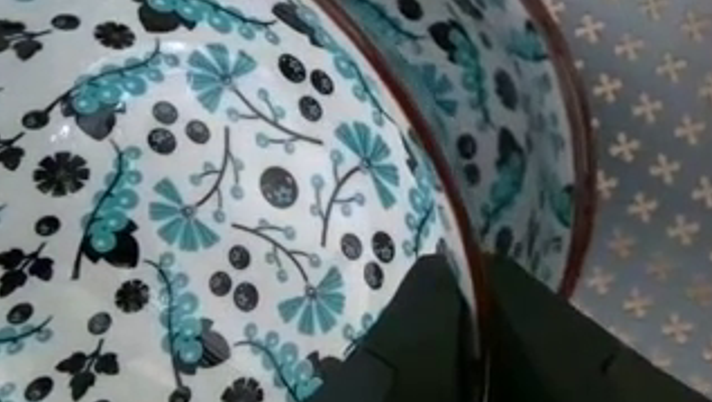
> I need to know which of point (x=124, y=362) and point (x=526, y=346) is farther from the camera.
Seen from the camera, of point (x=124, y=362) and point (x=526, y=346) the further one is point (x=124, y=362).
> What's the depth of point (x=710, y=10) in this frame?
The depth of point (x=710, y=10) is 0.168 meters.
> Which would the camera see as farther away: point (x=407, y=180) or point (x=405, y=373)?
Of the pair point (x=407, y=180) and point (x=405, y=373), the one farther out is point (x=407, y=180).
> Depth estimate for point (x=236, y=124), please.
In this image, the depth of point (x=236, y=124) is roughly 0.154 meters.
